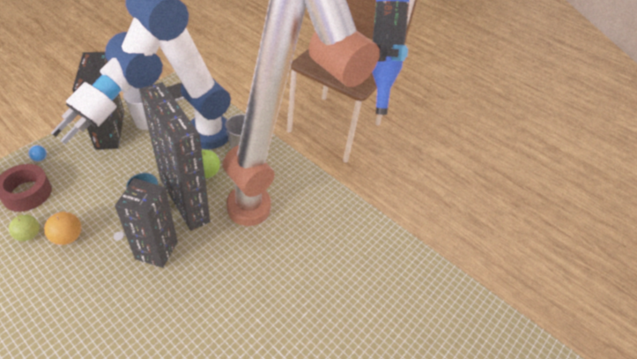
Which would the camera see as farther away: the box seen at column 147, row 222 or the bottle seen at column 389, row 33? Tell me briefly. Answer: I'd go with the bottle.
How far is the spot at column 157, row 149 from where the picture was taken? Give it in inches. Tell me briefly. Answer: 40.7 in, roughly.
Pick the farther one: the spot at column 544, row 201 or the spot at column 350, row 222. Tell me briefly. Answer: Probably the spot at column 544, row 201.
i need the depth for the spot at column 233, row 117
Give it in inches. Tell me briefly. Answer: I'd say 48.3 in.
Depth to the spot at column 120, row 59, please. Give it in inches. Tell me briefly. Answer: Roughly 38.4 in.
What is the distance between the box seen at column 147, row 222 and the bottle seen at column 389, row 33, measured point to point? Give it in inches. Tell me briefly. Answer: Best guess: 26.5 in.
The spot at column 13, row 181 — depth? Give it in inches. Tell me briefly. Answer: Around 42.8 in.
